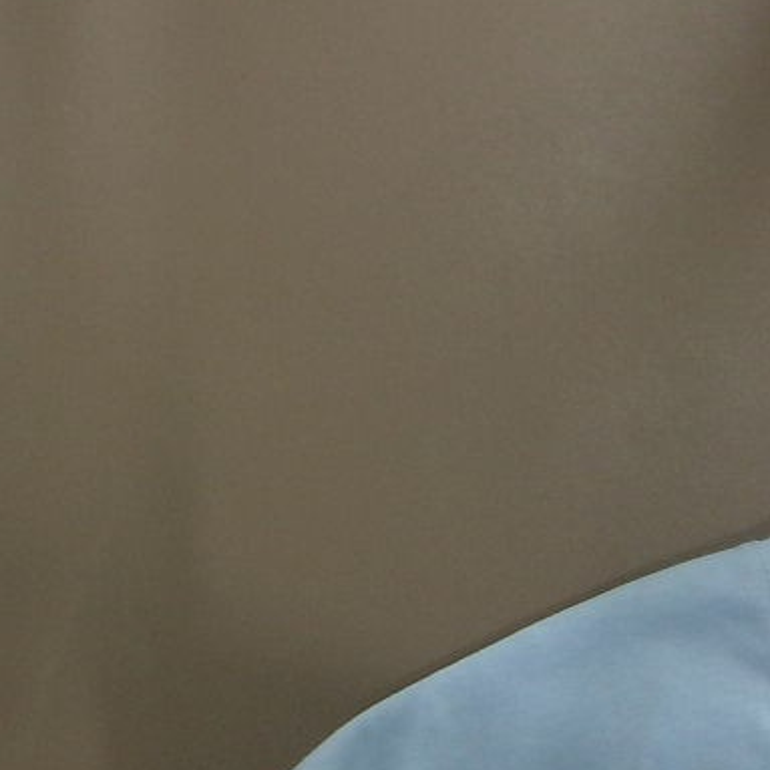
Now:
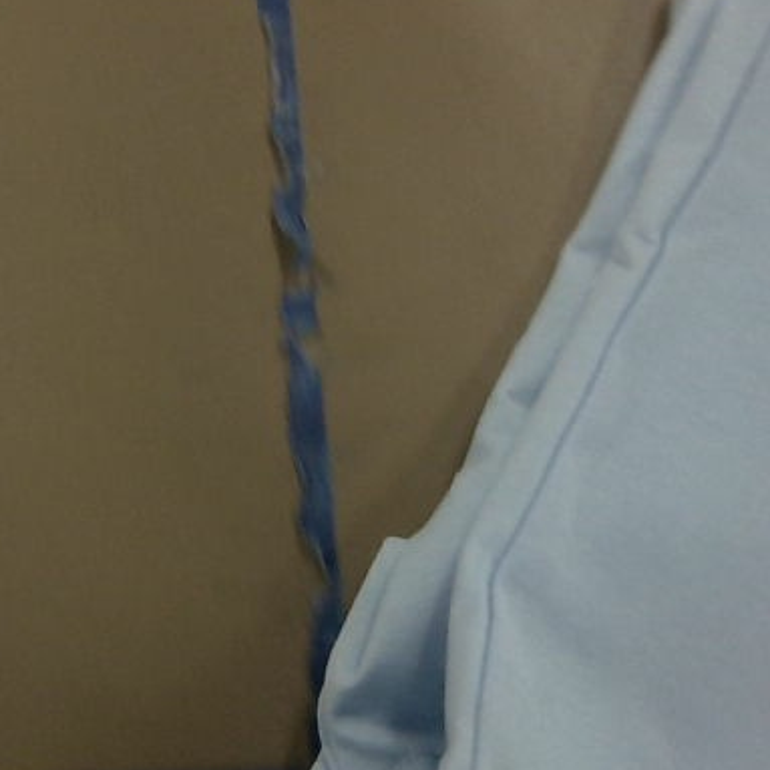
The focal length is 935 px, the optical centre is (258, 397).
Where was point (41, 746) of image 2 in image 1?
out of view
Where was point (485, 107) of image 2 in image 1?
[33, 388]
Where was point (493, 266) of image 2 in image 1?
[4, 544]
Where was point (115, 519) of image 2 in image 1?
out of view
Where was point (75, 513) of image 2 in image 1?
out of view
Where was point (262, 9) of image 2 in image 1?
out of view
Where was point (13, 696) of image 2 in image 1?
out of view
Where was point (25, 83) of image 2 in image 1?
out of view
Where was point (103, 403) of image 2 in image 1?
out of view
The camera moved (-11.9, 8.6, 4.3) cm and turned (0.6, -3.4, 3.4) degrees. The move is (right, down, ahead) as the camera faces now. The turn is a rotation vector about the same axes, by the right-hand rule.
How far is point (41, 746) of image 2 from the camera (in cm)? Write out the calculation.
In image 1: out of view, so can't triangulate
Depth ≈ 21.0 cm
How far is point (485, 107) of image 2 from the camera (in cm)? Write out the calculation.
In image 1: (33, 388)
Lens distortion: small
With the camera's turn undone = (33, 388) rotated by (-0.6, 3.4, -3.4) degrees = (91, 409)
Disparity in x = 91 - 485 = -394 px
Pixels from centre = 91 - 258 = -167 px
Depth = (focal length · move right - pixels from centre · move ahead) / disparity = (935 · (-11.9) - (-167) · 4.3) / (-394) = (-11126.5 - (-718.1)) / (-394) = -10408.4 / (-394) = 26.4 cm
